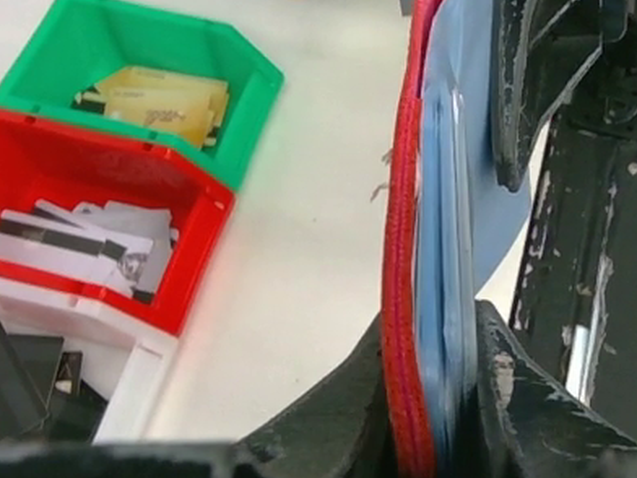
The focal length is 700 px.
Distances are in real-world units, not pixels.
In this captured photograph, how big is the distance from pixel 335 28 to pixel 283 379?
1.095 ft

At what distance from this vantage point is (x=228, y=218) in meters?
0.589

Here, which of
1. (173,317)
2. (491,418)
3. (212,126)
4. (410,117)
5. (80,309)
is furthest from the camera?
(212,126)

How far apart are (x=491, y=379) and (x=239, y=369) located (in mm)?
453

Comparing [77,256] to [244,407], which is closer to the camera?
[244,407]

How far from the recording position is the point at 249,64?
597mm

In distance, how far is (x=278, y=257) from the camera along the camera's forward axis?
0.572 metres

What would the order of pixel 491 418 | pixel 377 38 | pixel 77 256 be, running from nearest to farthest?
pixel 491 418 < pixel 77 256 < pixel 377 38

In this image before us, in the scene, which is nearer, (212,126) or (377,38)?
(212,126)

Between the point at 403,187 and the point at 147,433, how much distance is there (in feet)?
1.508

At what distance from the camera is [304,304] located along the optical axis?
21.79 inches

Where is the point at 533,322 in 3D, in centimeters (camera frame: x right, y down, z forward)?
(16.9, 6.6, 53.3)

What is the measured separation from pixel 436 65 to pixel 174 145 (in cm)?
43.3

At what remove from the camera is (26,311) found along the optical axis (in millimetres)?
516

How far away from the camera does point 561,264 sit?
0.551 metres

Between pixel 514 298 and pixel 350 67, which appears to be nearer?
pixel 514 298

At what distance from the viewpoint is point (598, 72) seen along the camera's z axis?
0.613 meters

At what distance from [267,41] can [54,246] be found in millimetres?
258

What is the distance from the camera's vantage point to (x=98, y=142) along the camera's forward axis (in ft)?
1.756

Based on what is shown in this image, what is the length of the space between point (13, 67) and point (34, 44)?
25mm

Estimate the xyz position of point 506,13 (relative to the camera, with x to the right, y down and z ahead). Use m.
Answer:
(0.046, -0.056, 0.168)

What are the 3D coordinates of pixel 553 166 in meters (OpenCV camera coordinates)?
(0.205, -0.063, 0.590)

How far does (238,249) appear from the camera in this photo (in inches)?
22.71
